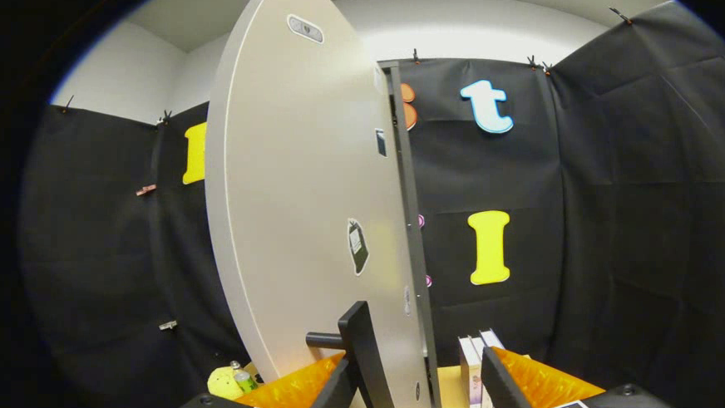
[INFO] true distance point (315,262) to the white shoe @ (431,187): not in frame
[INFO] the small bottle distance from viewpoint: 577 millimetres
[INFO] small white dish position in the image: no small white dish in this image
